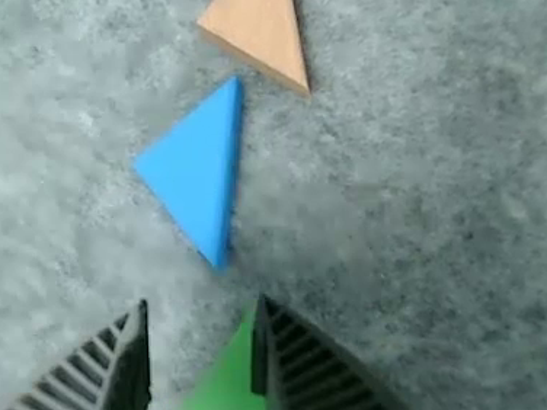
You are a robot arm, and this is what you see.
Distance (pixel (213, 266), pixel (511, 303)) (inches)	2.7
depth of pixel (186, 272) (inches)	6.4
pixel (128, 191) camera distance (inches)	6.8
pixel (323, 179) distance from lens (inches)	6.3
